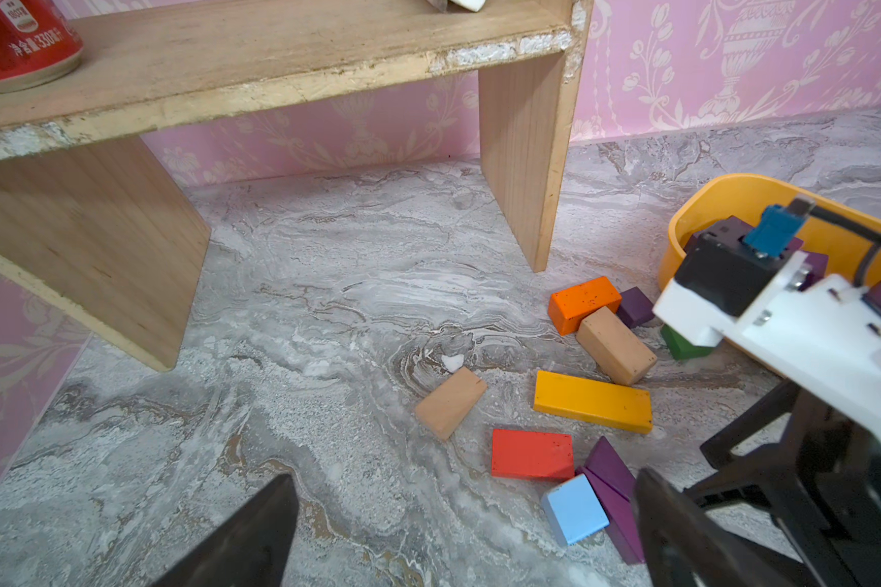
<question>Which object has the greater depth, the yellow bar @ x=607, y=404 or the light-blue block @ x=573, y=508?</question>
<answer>yellow bar</answer>
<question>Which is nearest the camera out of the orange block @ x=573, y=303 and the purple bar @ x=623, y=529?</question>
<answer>purple bar</answer>
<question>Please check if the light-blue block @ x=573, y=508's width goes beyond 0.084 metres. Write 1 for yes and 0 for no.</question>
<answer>0</answer>
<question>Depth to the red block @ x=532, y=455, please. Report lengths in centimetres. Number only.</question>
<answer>25.4</answer>
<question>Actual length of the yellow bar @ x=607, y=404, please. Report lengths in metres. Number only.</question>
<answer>0.090</answer>
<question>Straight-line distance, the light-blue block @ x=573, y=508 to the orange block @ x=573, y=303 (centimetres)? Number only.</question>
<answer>15.6</answer>
